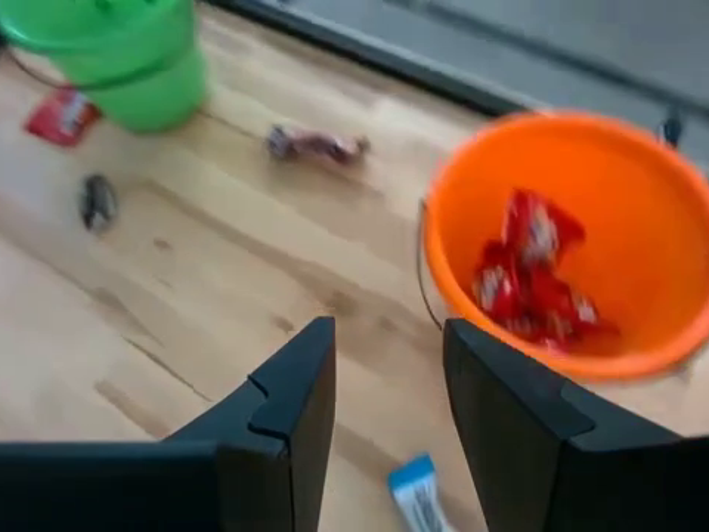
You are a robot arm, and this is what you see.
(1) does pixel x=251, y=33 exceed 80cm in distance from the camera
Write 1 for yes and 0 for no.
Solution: 0
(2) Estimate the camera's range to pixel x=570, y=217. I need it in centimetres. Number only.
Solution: 35.4
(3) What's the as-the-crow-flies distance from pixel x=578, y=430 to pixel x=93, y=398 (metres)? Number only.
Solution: 0.408
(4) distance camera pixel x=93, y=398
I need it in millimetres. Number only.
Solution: 383
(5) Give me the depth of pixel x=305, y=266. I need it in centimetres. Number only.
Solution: 41.8
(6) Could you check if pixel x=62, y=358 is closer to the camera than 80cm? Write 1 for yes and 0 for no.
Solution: 1
